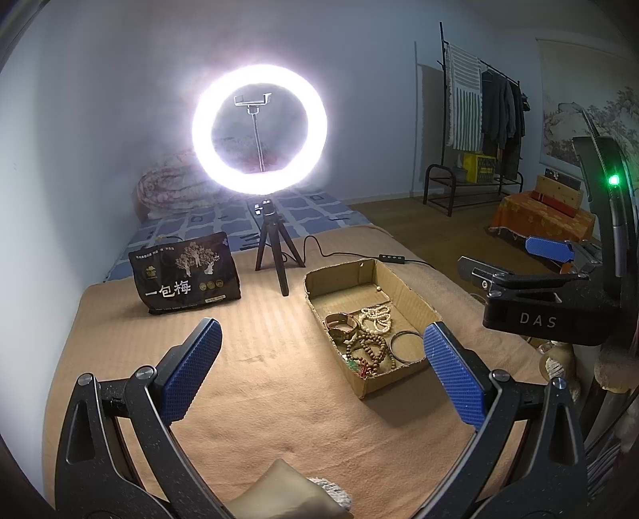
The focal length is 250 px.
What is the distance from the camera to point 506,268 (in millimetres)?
1136

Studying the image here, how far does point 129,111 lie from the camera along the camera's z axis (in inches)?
34.26

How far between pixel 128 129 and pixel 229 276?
45.47 inches

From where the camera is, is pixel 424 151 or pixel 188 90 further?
pixel 424 151

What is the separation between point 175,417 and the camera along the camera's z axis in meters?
0.059

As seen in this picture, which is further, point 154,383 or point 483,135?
point 483,135

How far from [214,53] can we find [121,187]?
3.500 ft

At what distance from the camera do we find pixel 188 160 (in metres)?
1.029

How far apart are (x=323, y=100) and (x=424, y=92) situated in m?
1.041

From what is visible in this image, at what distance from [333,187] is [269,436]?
6.158 feet

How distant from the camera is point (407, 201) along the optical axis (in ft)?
7.133

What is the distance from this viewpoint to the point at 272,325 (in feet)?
1.481

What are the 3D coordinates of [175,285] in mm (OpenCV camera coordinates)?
(-312, 73, 464)

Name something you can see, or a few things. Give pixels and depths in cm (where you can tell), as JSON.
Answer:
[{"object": "tripod", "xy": [271, 233], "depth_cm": 52.4}, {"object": "shallow cardboard box", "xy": [415, 297], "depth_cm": 41.9}, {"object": "silver bangle", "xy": [405, 345]}, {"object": "white bead necklace", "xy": [375, 317]}, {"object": "black snack bag", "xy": [186, 273], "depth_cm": 47.1}, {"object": "watch", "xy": [341, 325]}]

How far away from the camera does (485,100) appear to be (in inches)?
61.58

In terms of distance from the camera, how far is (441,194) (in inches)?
92.85

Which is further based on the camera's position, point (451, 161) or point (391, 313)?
point (451, 161)

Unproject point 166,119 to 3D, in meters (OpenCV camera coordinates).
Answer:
(-0.992, -0.855, 1.191)
